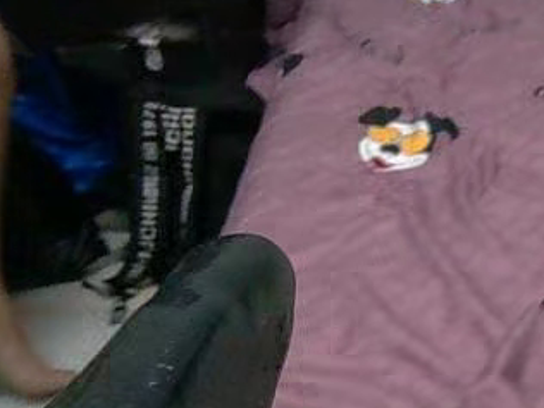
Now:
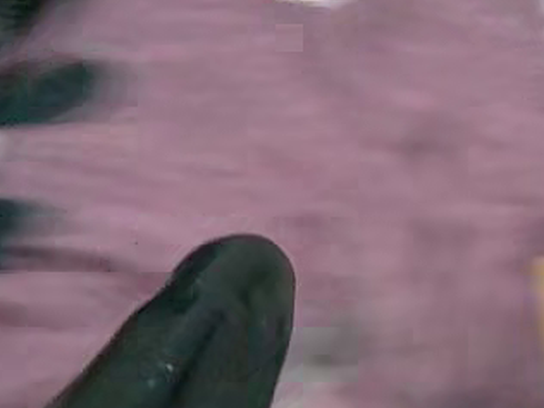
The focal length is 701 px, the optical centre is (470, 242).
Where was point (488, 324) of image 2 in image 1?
out of view
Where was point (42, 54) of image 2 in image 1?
hidden
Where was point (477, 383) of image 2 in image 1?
out of view
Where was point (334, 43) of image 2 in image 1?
[442, 225]
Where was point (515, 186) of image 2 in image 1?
out of view
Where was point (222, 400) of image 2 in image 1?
on the gripper
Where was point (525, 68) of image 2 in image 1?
out of view
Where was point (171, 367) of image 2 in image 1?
on the gripper
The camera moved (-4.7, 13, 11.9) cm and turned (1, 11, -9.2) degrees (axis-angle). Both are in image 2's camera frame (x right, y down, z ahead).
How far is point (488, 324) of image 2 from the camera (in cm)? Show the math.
Same point in image 1: out of view, so can't triangulate
Estimated depth ≈ 27.7 cm
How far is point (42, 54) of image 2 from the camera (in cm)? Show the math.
Same point in image 1: hidden, so can't triangulate
Estimated depth ≈ 42.3 cm
